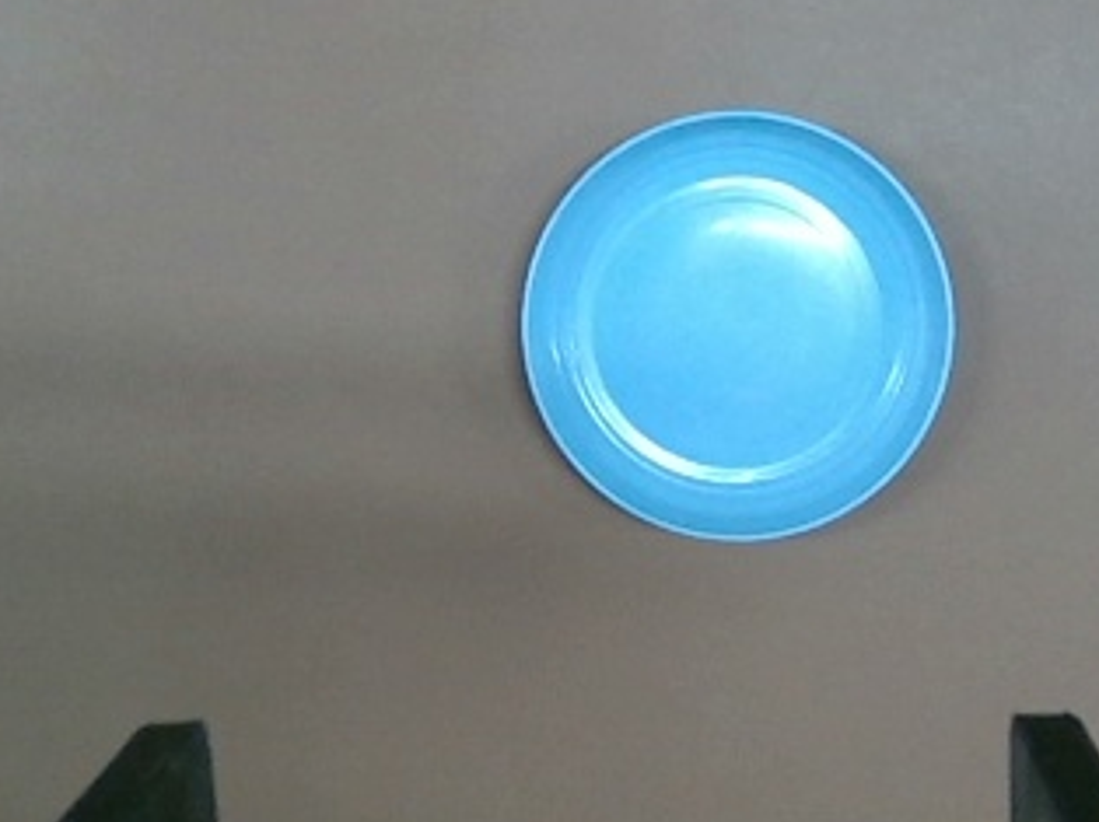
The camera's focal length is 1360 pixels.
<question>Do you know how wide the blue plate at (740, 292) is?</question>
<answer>197 mm</answer>
